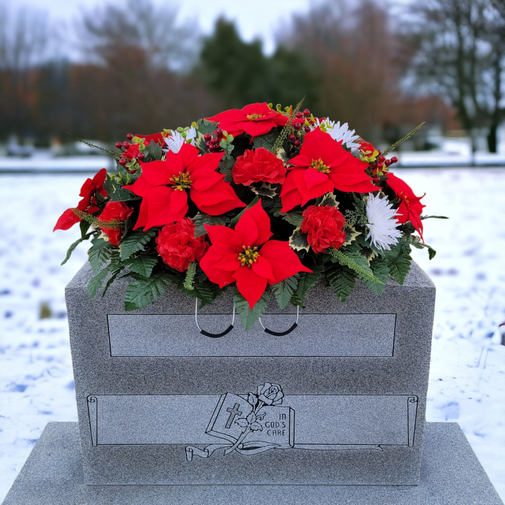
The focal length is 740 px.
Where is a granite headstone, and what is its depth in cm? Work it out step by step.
Position in the image: (252, 387)
Endpoints: (75, 392), (427, 384)
Size in the image = √((427 - 75)² + (392 - 384)²) = 352 px
Real size ≈ 60.0 cm
Depth = focal length × real size / size in the image = 740 × 60.0 / 352 = 126.1 cm
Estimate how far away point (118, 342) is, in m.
1.237
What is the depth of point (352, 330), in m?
1.227
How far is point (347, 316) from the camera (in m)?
1.217
